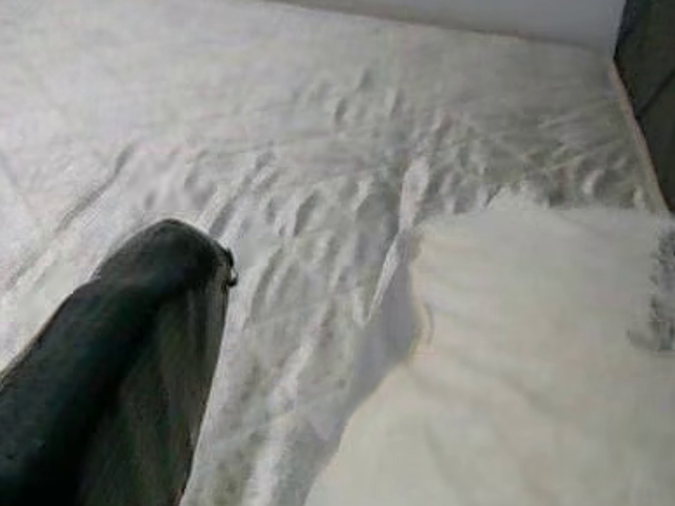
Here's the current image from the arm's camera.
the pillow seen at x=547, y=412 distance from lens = 35.4 cm
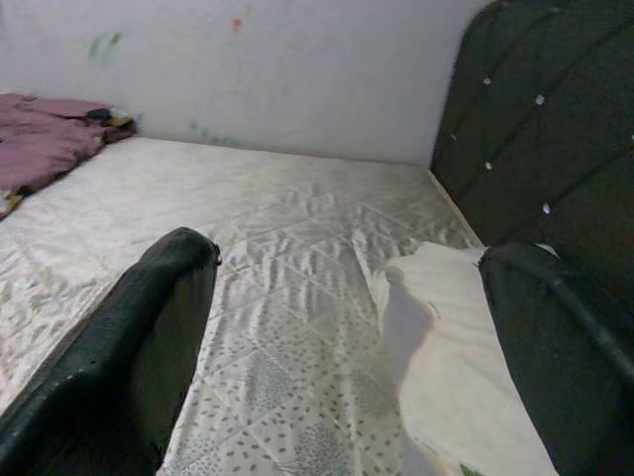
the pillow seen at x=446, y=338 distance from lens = 48.7 cm
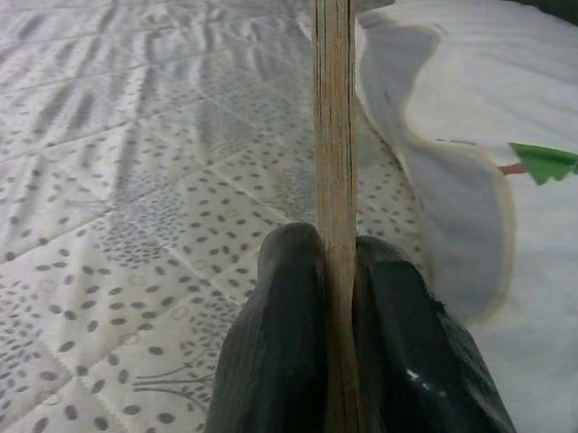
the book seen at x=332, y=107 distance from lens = 9.7 cm
